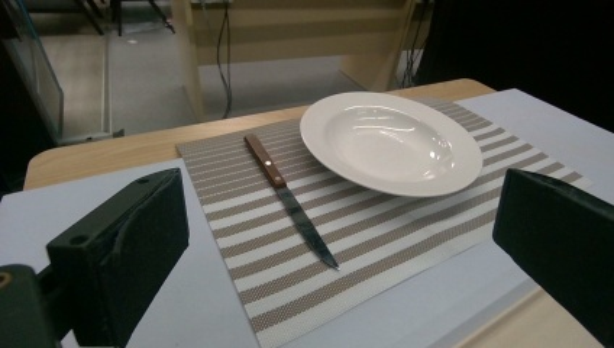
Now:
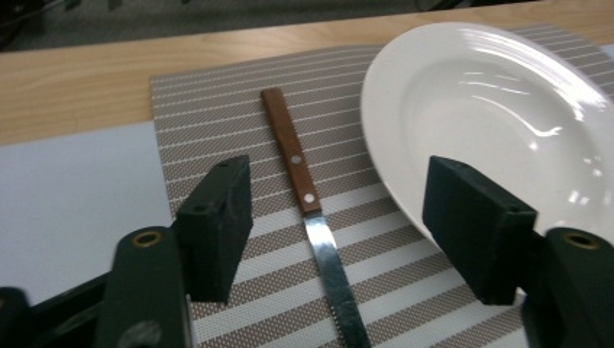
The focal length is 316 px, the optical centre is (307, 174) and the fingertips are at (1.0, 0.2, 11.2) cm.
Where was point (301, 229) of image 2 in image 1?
[276, 196]
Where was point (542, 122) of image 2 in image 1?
[403, 126]
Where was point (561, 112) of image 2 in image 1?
[410, 120]
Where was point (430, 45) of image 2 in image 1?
[333, 105]
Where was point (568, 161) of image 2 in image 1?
[424, 141]
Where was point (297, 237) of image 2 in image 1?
[274, 200]
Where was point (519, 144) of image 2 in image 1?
[394, 140]
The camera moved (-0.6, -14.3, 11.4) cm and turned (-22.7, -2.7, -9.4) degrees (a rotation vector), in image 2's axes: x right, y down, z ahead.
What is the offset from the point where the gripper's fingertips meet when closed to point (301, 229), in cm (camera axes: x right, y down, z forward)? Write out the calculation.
Match in image 1: (276, 196)
Lens distortion: small
With the camera's turn undone = (276, 196) rotated by (22.7, 2.7, 9.4) degrees = (297, 63)
Disparity in y = 63 - 229 = -166 px
Pixels from centre = 63 - 174 = -111 px
Depth = (focal length * move down - pixels from centre * move ahead) / disparity = (316 * (-14.3) - (-111) * 11.4) / (-166) = (-4518.8 - (-1265.4)) / (-166) = -3253.4 / (-166) = 19.6 cm
Right of the camera = (x - centre x) * depth / focal length = (301 - 307) * 19.6 / 316 = -0.4 cm
Down from the camera = (y - centre y) * depth / focal length = (229 - 174) * 19.6 / 316 = 3.4 cm
Offset = (right, down, depth) - fingertips = (-0.4, 3.4, 19.6) - (1.0, 0.2, 11.2) = (-1.4, 3.2, 8.4) cm
Between the fingers? no
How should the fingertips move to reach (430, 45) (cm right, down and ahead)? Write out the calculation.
Match in image 1: (333, 105)
Lens distortion: small
With the camera's turn undone = (333, 105) rotated by (22.7, 2.7, 9.4) degrees = (379, -40)
Disparity in y = -40 - 45 = -85 px
Pixels from centre = -40 - 174 = -214 px
Depth = (focal length * move down - pixels from centre * move ahead) / disparity = (316 * (-14.3) - (-214) * 11.4) / (-85) = (-4518.8 - (-2439.6)) / (-85) = -2079.2 / (-85) = 24.5 cm
Right of the camera: about 9.7 cm
Down from the camera: about -10.1 cm
Offset = (right, down, depth) - fingertips = (9.7, -10.1, 24.5) - (1.0, 0.2, 11.2) = (8.7, -10.3, 13.3) cm
Between the fingers? no
